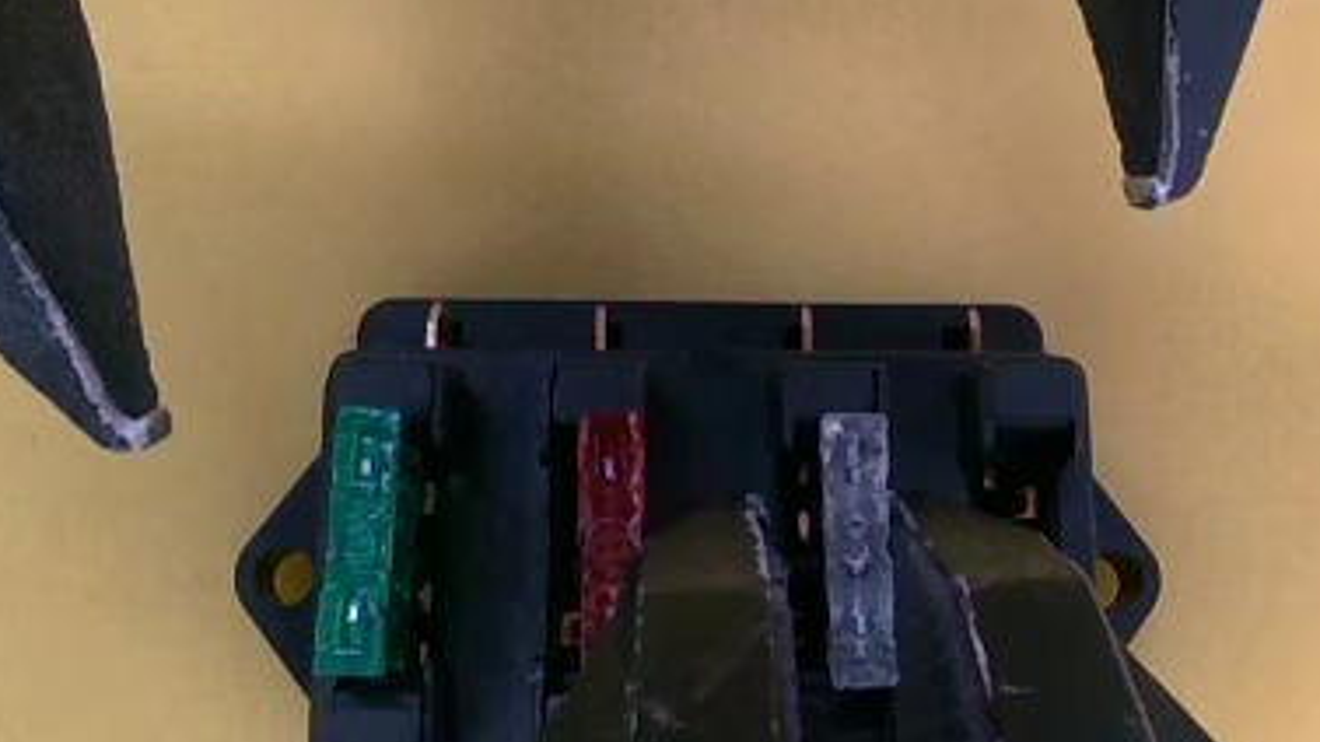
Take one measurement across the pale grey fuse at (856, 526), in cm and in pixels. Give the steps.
Real span ~ 2.3 cm
Endpoints: (852, 413), (863, 686)
Span in the image = sqrt((863 - 852)**2 + (686 - 413)**2) = 273 px
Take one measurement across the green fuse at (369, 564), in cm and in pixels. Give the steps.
Real span ~ 2.3 cm
Endpoints: (361, 679), (381, 406)
Span in the image = sqrt((381 - 361)**2 + (679 - 406)**2) = 274 px
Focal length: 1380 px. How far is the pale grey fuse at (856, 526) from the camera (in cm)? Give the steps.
Depth = focal length * real span / span in the image = 1380 * 2.3 / 273 = 11.6 cm
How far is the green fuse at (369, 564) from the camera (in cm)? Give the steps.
Depth = focal length * real span / span in the image = 1380 * 2.3 / 274 = 11.6 cm
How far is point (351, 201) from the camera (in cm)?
13.5
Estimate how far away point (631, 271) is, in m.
0.134
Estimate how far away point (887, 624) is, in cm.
10.6
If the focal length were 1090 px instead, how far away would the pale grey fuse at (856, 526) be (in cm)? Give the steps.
Depth = focal length * real span / span in the image = 1090 * 2.3 / 273 = 9.2 cm
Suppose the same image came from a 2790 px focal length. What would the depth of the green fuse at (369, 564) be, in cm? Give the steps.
Depth = focal length * real span / span in the image = 2790 * 2.3 / 274 = 23.4 cm
